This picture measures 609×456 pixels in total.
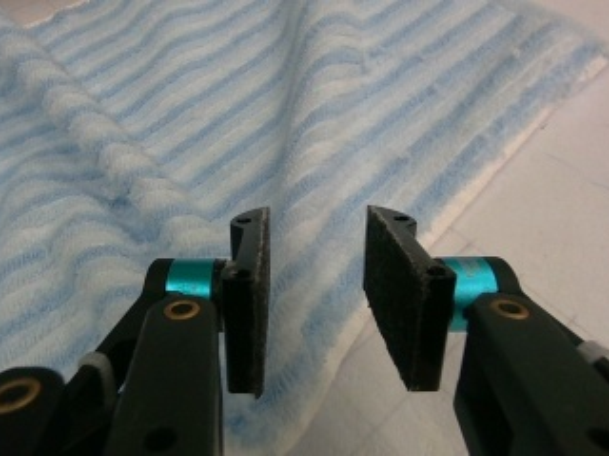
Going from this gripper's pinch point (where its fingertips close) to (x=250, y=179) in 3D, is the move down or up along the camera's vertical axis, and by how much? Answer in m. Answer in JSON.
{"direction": "up", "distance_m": 0.026}

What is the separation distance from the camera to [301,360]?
0.424 feet

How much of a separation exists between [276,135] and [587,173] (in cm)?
12.6

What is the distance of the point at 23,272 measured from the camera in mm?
143

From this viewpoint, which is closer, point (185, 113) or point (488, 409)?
point (488, 409)

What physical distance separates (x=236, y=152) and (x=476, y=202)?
9.8 centimetres

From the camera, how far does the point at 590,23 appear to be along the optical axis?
22.6 centimetres

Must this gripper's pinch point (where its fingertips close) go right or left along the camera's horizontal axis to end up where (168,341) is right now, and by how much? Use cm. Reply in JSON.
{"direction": "left", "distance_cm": 2.1}

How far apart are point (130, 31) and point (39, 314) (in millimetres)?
163

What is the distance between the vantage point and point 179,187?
164 mm

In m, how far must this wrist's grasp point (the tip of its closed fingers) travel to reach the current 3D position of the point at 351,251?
0.041

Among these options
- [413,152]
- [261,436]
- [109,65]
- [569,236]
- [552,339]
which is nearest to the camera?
[552,339]

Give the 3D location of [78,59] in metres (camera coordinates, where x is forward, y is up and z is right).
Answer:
(0.207, 0.088, -0.118)

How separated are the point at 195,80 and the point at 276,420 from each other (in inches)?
6.20

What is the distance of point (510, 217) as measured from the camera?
0.524 ft

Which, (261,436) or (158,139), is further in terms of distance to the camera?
(158,139)

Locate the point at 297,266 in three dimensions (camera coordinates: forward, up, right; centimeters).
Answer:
(14.6, -1.4, -0.3)

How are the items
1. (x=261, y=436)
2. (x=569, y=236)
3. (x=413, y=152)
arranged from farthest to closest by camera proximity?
1. (x=413, y=152)
2. (x=569, y=236)
3. (x=261, y=436)

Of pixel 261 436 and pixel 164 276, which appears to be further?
pixel 261 436

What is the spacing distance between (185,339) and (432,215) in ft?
0.395

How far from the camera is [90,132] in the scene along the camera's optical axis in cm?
17.2

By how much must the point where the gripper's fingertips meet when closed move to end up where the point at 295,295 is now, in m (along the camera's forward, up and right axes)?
(0.028, -0.017, -0.004)

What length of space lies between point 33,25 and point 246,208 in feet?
0.594

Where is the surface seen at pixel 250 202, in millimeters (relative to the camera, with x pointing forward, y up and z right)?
(161, 10, -21)

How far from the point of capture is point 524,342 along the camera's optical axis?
2.47 inches

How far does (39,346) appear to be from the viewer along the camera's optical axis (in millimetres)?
128

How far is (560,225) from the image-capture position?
0.520 ft
